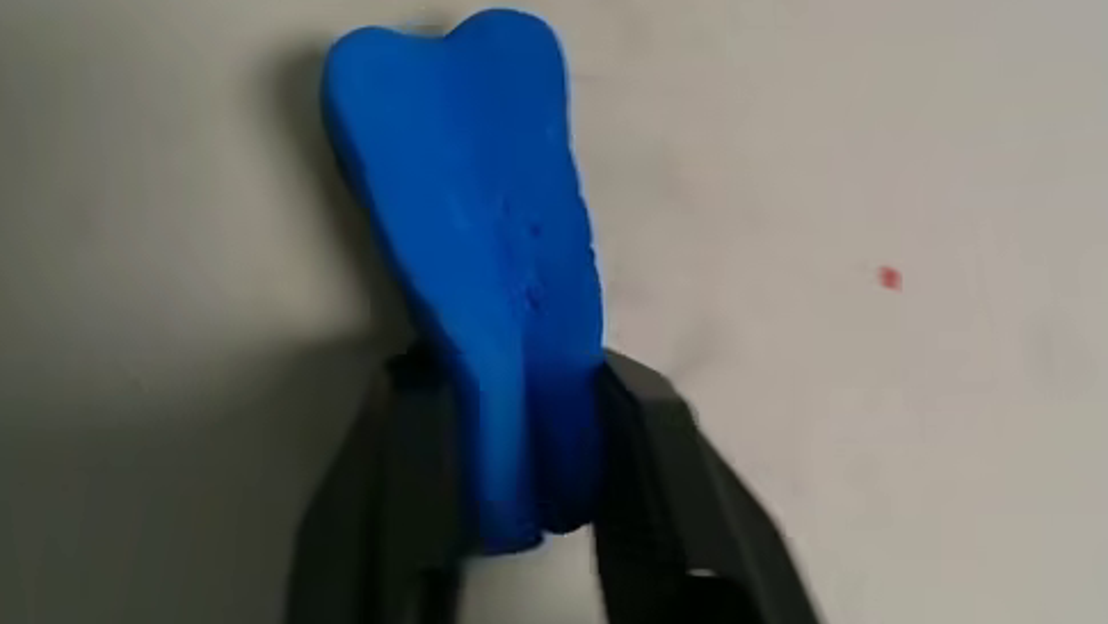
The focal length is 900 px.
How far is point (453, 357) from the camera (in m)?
0.114
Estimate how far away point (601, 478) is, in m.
0.119
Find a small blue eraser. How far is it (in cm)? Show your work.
Pixel: (469, 261)
Endpoints: (436, 35), (518, 549)
Apparent size = sqrt((518 - 436)**2 + (549 - 35)**2) = 520 px
Actual size ~ 6.9 cm
Distance = focal length * actual size / apparent size = 900 * 6.9 / 520 = 11.9 cm
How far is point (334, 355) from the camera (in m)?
0.146
